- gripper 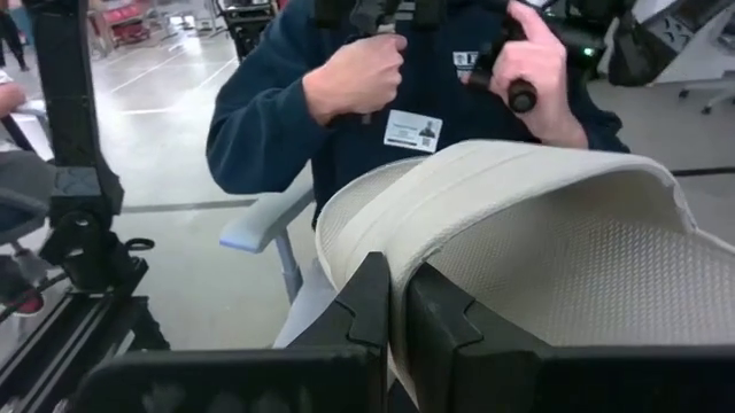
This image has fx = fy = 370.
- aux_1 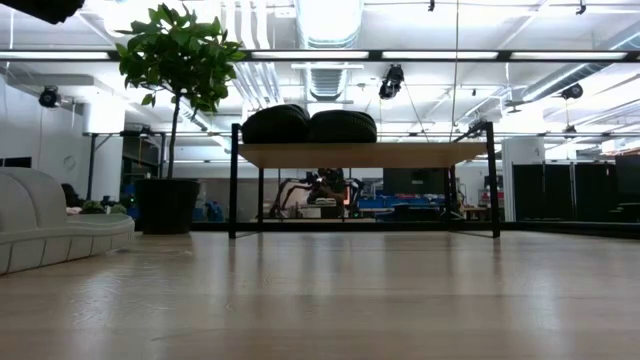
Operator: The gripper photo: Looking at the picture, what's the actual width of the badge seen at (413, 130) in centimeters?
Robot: 5.9 cm
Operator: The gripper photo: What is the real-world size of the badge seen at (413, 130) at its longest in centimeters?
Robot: 9.2 cm
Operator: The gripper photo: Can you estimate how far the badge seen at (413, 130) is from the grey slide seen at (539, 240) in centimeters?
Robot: 52.8 cm
